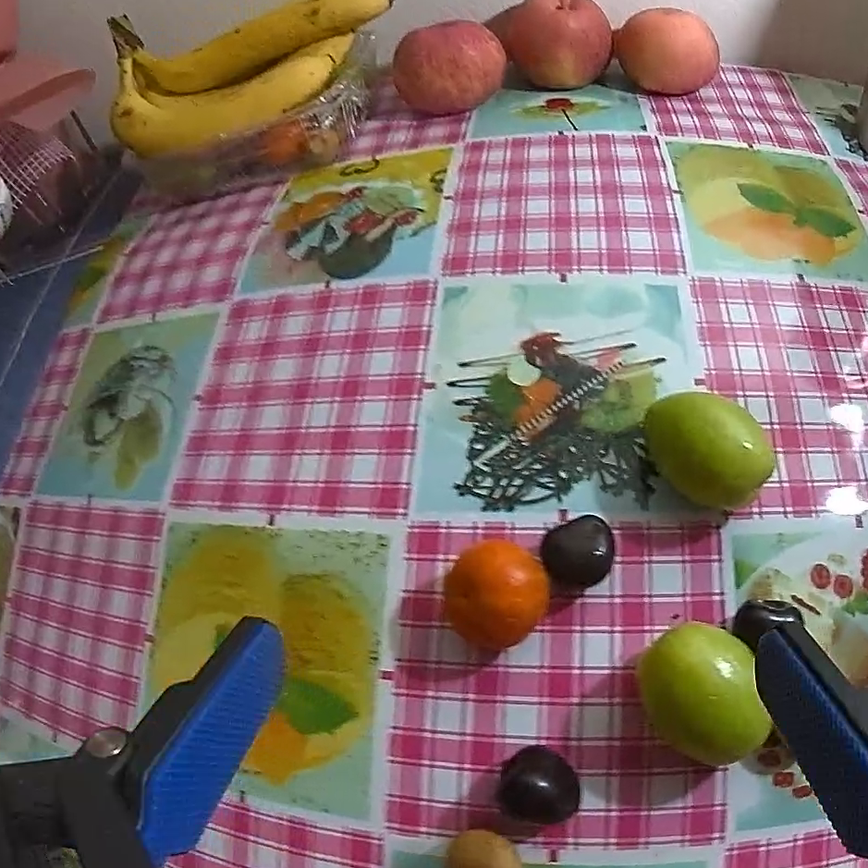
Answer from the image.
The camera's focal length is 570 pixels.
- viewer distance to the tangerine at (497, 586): 18.0 cm
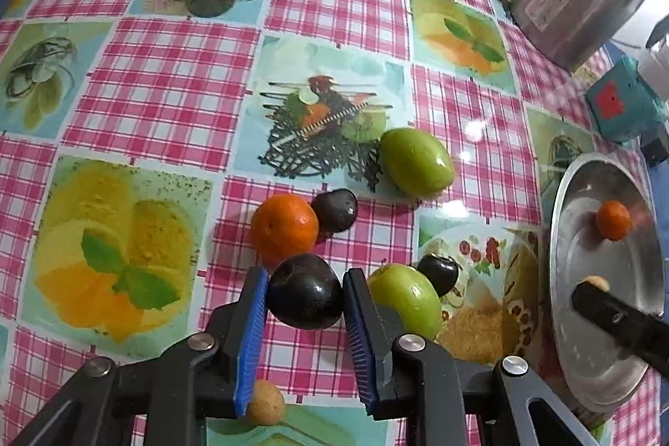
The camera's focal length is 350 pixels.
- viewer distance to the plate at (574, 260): 22.9 cm
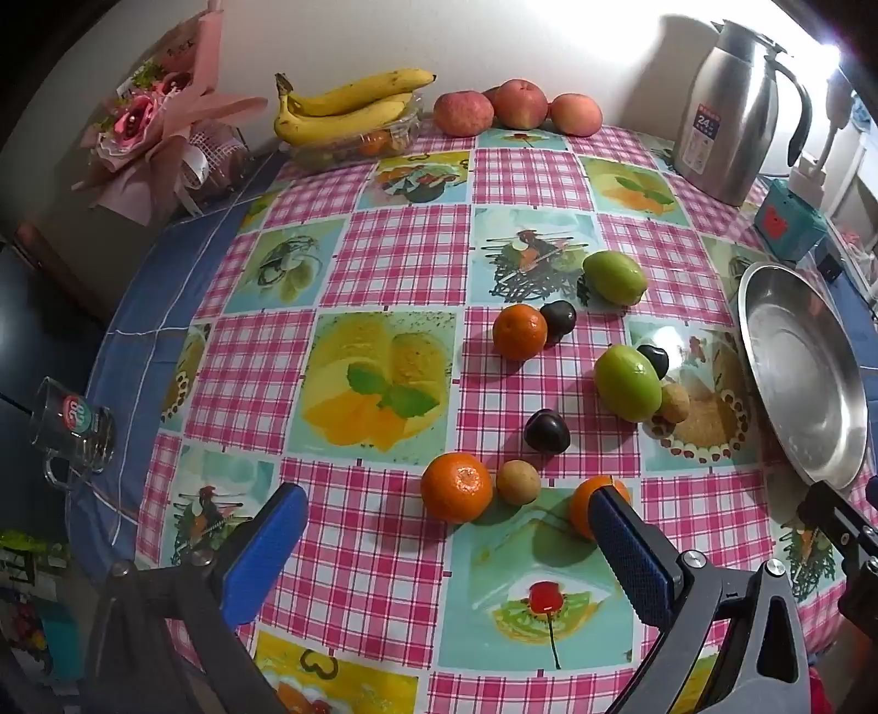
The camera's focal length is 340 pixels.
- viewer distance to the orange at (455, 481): 17.4 cm
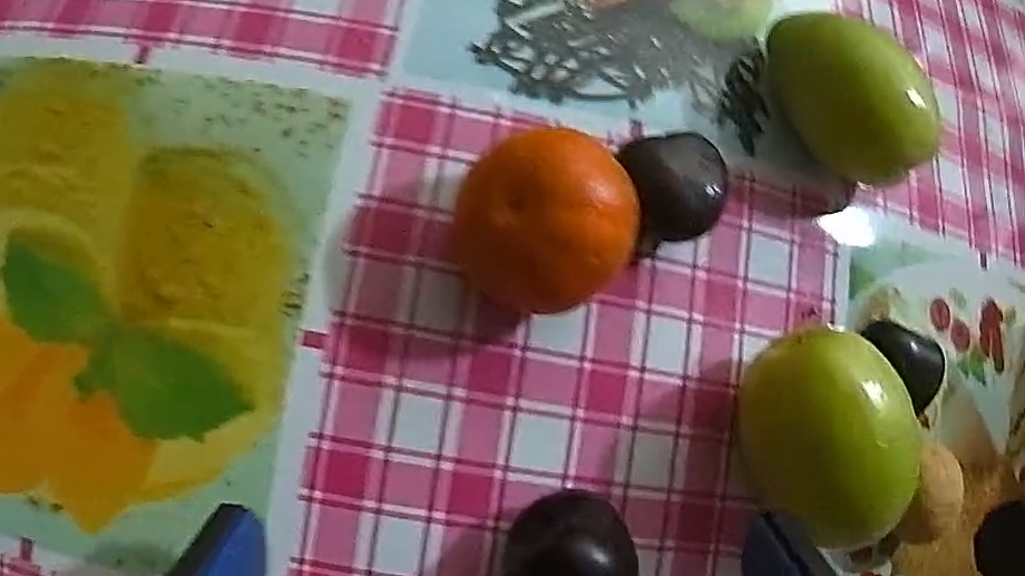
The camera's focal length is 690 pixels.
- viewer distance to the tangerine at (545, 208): 12.4 cm
